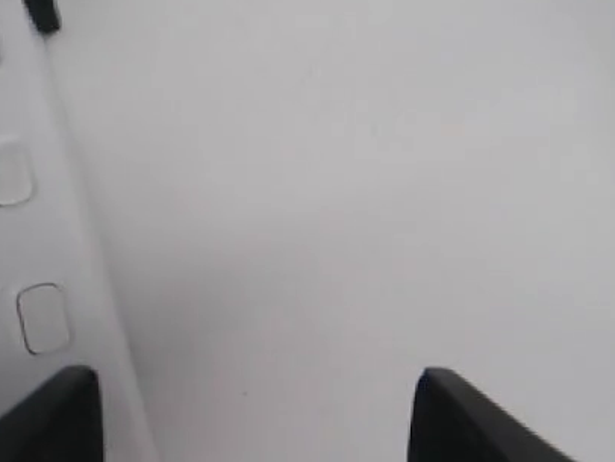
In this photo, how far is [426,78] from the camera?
0.245 m

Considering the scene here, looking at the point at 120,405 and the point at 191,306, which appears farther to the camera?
the point at 191,306

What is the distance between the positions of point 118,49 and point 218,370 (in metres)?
0.110

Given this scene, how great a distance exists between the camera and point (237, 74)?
0.792 feet

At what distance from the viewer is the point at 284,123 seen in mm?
237

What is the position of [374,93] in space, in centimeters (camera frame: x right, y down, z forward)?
(2.1, -4.4, 24.2)

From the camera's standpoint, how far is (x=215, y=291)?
0.219 meters

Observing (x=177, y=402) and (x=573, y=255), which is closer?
(x=177, y=402)

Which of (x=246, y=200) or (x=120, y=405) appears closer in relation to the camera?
(x=120, y=405)

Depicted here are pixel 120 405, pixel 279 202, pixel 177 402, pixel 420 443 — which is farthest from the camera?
pixel 279 202

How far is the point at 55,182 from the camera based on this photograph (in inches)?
7.90

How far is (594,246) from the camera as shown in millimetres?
231

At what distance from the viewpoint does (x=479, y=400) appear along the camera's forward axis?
106 millimetres

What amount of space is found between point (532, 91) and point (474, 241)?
0.178ft

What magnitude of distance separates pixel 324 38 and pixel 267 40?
1.9 cm

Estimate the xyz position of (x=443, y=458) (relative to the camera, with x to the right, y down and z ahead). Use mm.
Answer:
(19, 32, 105)

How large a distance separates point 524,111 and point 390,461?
0.381 feet

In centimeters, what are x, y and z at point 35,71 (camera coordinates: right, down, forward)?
(-7.8, -4.6, 21.1)

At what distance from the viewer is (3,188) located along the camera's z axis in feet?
0.648

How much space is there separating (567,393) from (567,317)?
0.071 feet

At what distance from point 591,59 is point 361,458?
14.6 centimetres

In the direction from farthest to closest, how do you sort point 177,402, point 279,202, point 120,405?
point 279,202 → point 177,402 → point 120,405

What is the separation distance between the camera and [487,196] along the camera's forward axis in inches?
9.22
